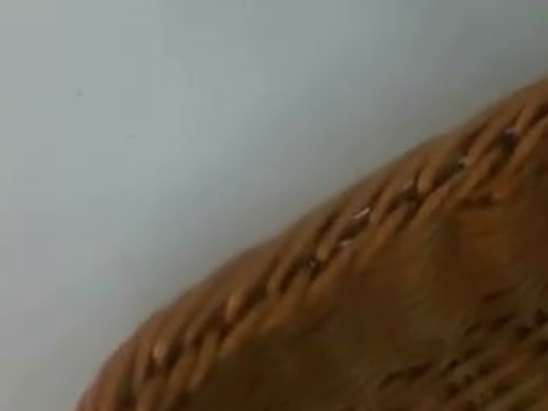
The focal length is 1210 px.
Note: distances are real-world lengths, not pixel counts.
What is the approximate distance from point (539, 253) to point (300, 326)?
6.4cm

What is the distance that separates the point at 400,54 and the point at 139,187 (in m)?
0.07

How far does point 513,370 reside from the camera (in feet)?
0.90

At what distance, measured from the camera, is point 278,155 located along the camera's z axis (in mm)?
301

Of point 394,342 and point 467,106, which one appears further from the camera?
point 467,106

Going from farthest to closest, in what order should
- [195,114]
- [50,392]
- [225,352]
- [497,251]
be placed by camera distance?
[195,114] > [50,392] > [497,251] > [225,352]

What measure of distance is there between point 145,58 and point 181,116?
0.02 meters

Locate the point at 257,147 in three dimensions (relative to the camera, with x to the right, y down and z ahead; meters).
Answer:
(-0.004, -0.014, 0.301)

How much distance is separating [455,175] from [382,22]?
9.2cm

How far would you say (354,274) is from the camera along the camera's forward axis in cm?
23.0

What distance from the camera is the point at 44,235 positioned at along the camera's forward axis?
29.3 centimetres

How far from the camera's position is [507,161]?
23.4 centimetres

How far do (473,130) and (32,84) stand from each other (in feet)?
0.39

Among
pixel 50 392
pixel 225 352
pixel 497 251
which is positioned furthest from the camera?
pixel 50 392

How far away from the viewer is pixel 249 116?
304 mm

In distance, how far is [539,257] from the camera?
266mm

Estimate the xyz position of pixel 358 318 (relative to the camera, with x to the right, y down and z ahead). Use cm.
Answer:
(1.7, 2.3, 24.4)

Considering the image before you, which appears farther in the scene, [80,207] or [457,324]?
[80,207]

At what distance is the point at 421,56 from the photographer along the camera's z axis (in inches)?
12.19

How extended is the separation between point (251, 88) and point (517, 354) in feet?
0.31

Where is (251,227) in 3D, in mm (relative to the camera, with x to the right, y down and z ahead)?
(-5, 5, 295)

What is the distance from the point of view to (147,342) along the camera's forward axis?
0.22m

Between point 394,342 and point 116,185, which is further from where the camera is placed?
point 116,185
